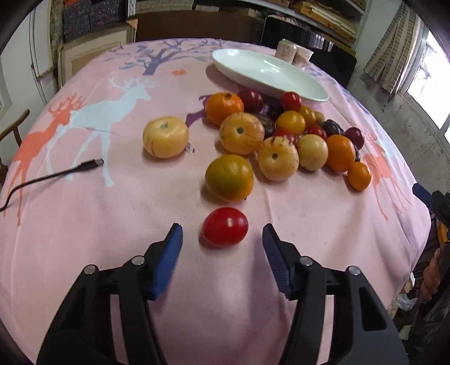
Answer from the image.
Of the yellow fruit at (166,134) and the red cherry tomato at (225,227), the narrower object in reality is the red cherry tomato.
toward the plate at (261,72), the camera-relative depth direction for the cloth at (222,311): farther
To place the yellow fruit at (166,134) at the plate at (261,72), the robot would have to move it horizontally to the right in the image.
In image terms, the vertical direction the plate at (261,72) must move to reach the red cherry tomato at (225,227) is down.
